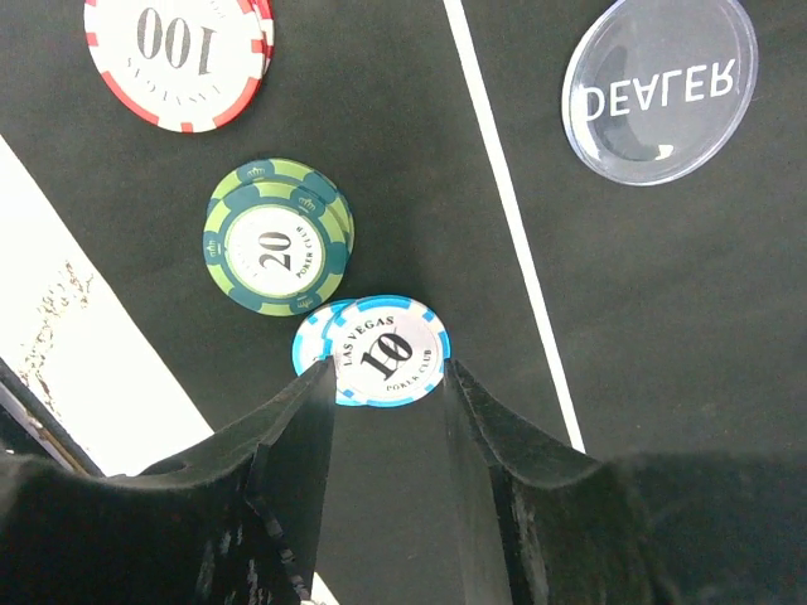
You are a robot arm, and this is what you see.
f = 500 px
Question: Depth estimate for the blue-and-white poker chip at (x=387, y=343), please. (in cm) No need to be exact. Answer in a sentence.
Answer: That's 15 cm.

